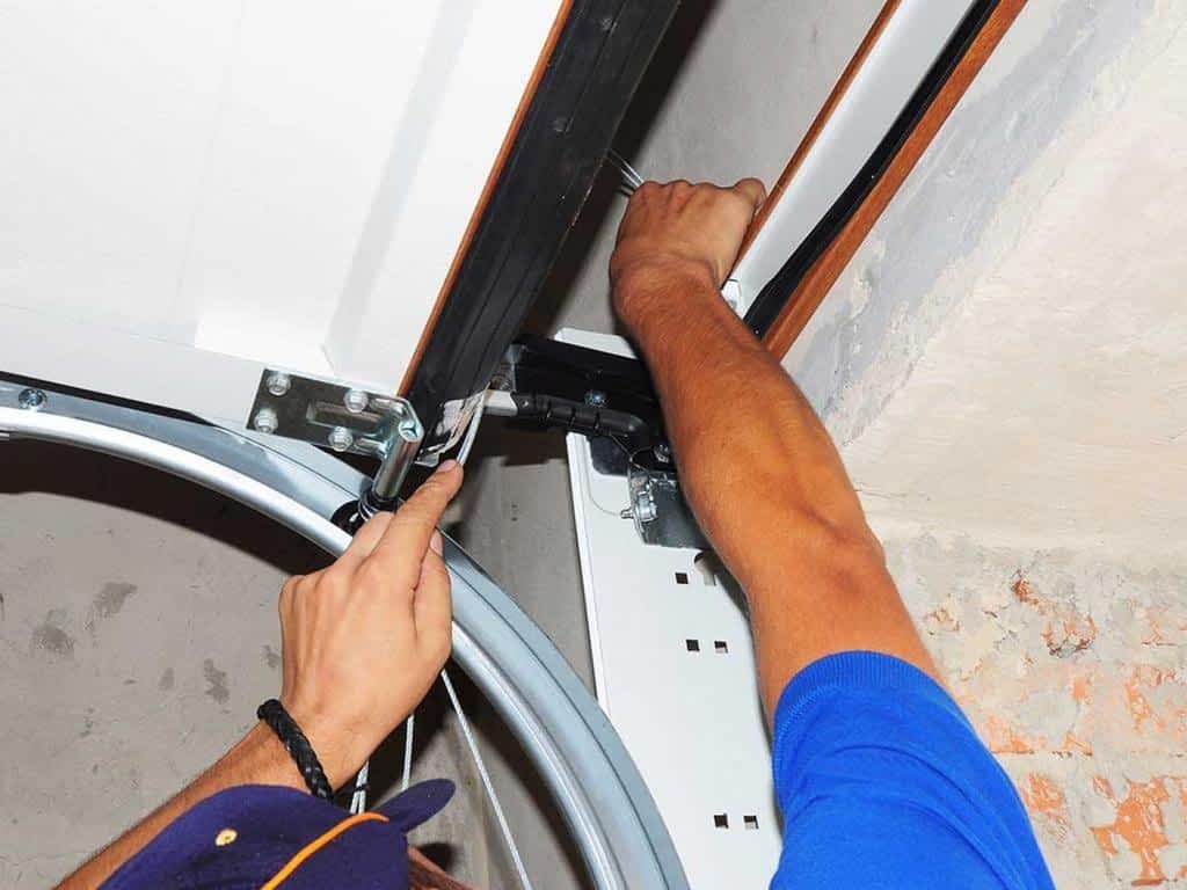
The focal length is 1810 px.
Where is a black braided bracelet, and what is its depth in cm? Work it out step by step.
Position in the image: (296, 746)
Edges: (266, 701), (329, 799)
Apparent size = √((329 − 266)² + (799 − 701)²) = 117 px
Actual size ≈ 6.1 cm
Depth = focal length × actual size / apparent size = 1810 × 6.1 / 117 = 94.4 cm
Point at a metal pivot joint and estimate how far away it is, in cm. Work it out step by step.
Position in the image: (343, 429)
Edges: (260, 383), (410, 465)
Apparent size = √((410 − 260)² + (465 − 383)²) = 171 px
Actual size ≈ 9.3 cm
Depth = focal length × actual size / apparent size = 1810 × 9.3 / 171 = 98.4 cm
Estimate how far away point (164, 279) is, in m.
0.897
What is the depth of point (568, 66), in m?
0.792
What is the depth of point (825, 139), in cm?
116.6
